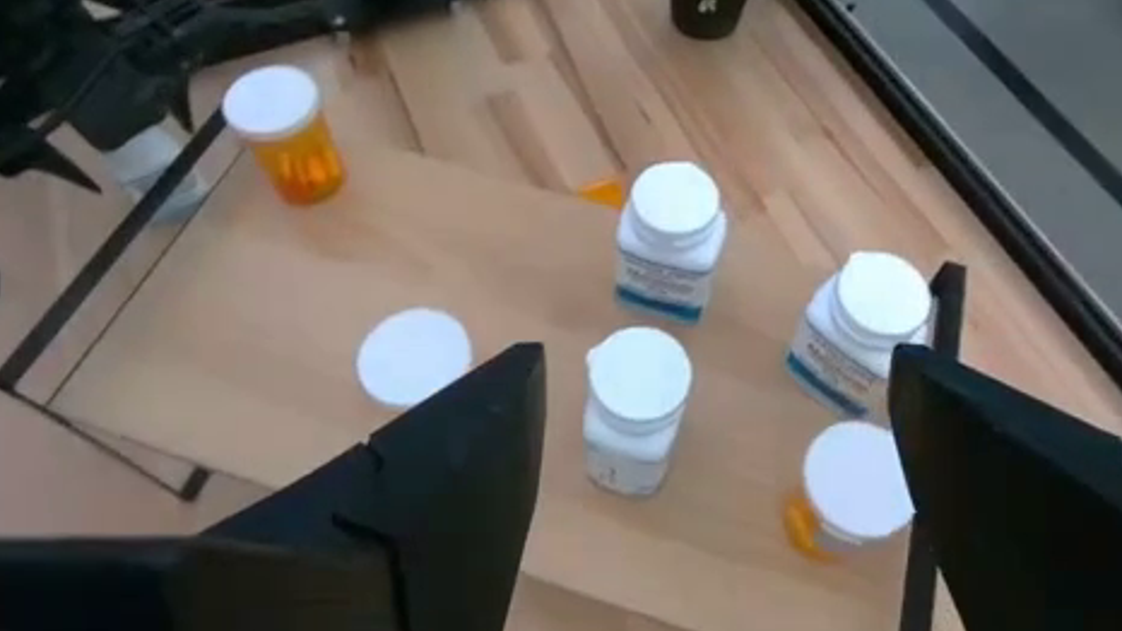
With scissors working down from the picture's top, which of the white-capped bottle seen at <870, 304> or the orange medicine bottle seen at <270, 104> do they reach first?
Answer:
the orange medicine bottle
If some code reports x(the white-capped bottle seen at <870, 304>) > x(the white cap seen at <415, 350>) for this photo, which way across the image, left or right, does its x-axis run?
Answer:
right
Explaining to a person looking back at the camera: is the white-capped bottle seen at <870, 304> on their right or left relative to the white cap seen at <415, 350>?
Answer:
left
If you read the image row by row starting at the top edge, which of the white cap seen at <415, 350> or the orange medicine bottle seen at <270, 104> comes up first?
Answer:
the orange medicine bottle
